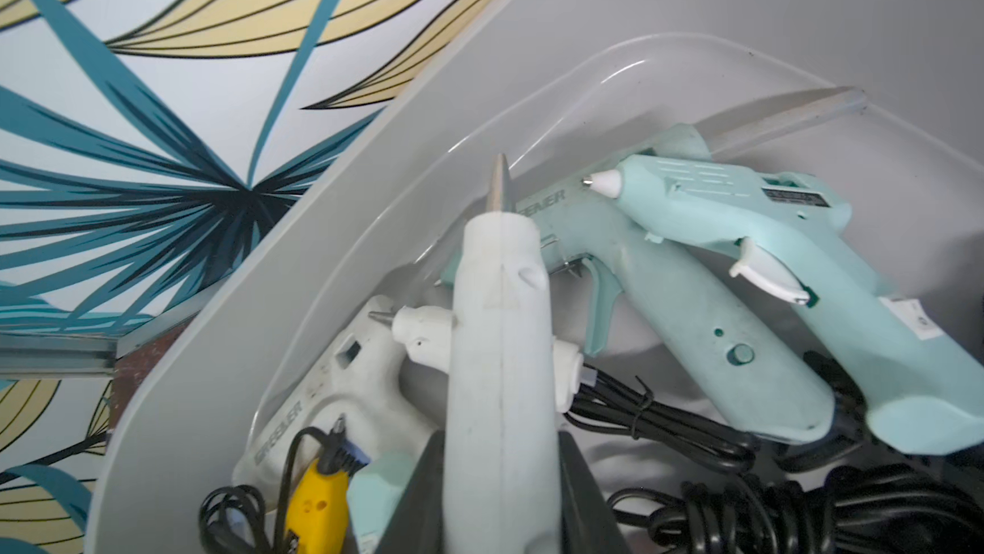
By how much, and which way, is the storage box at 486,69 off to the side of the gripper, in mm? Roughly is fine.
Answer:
left 7mm
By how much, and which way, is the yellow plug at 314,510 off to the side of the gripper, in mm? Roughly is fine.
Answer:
left 101mm
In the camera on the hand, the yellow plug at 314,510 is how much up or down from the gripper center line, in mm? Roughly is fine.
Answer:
down 134mm
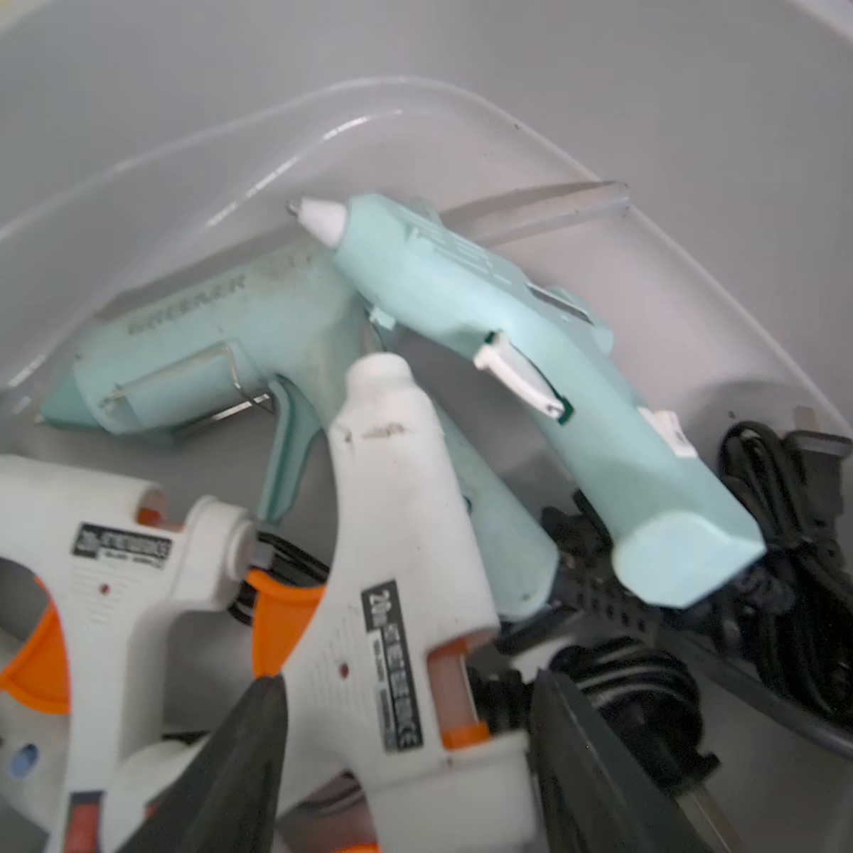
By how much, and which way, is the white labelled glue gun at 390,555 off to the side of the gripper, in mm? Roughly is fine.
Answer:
left 4mm
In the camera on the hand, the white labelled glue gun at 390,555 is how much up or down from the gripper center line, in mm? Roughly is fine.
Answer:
up 15mm
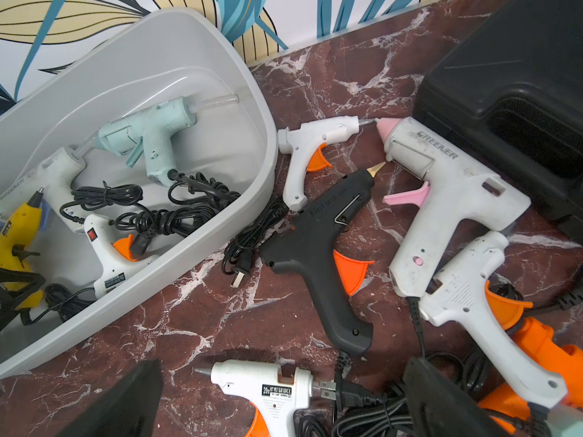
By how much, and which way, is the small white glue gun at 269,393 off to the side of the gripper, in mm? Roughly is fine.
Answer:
left 12mm
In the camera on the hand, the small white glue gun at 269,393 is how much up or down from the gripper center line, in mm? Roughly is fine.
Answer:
down 161mm
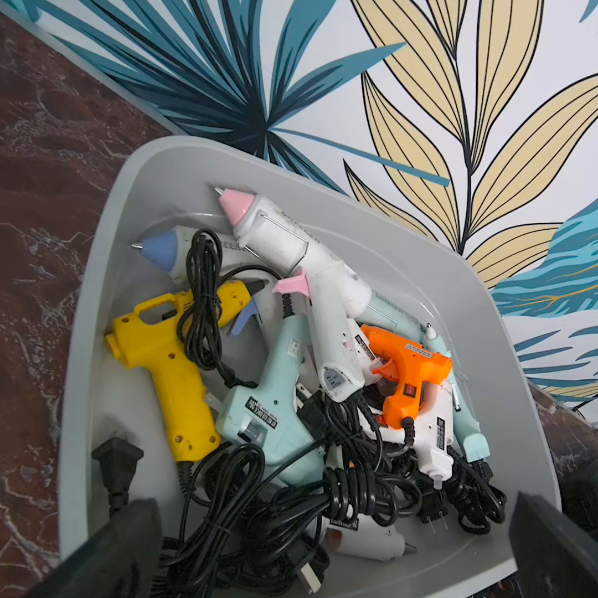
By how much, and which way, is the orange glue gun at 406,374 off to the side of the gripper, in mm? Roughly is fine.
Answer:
right 66mm
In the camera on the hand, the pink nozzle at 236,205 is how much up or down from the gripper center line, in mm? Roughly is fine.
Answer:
up 15mm
